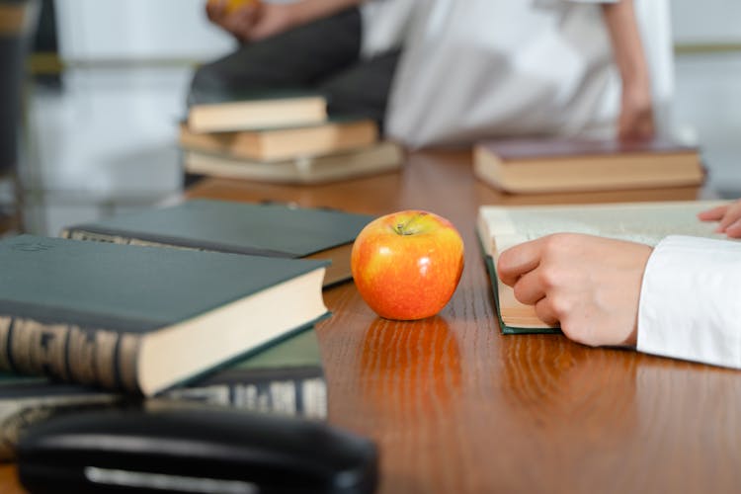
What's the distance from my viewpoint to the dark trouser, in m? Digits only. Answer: 1.86
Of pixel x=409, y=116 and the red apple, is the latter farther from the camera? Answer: no
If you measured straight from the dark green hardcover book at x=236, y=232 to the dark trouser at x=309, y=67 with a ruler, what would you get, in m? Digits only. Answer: 0.86
